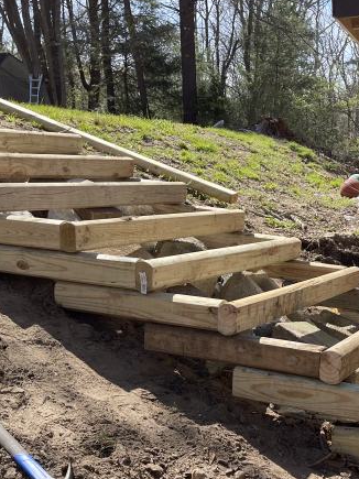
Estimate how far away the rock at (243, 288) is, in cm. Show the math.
Edges: (218, 296), (259, 285)
Real size ≈ 27.5 cm
Size in pixels = √((259 - 218)² + (296 - 285)²) = 42 px
Focal length ≈ 720 px
Depth = focal length × real size / size in pixels = 720 × 27.5 / 42 = 471.4 cm
